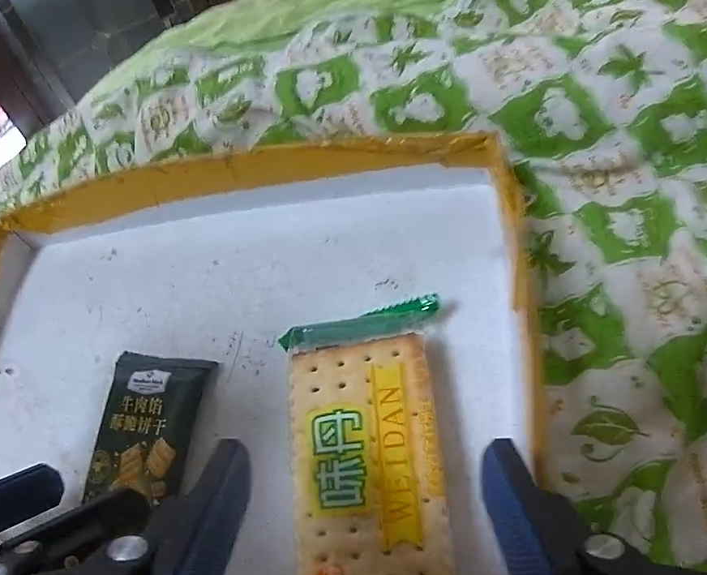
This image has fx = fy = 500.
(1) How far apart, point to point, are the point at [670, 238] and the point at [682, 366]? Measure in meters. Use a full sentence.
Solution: The distance of the point at [670, 238] from the point at [682, 366] is about 0.055 m.
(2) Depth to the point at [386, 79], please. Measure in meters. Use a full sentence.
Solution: From the viewpoint of this photo, the point at [386, 79] is 0.236 m away.
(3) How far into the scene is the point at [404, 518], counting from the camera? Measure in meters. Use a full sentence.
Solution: The estimated depth of the point at [404, 518] from the camera is 0.131 m.
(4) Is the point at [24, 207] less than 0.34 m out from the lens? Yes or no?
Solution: yes
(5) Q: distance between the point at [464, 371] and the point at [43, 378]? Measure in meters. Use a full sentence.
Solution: The 3D distance between the point at [464, 371] and the point at [43, 378] comes to 0.209 m.
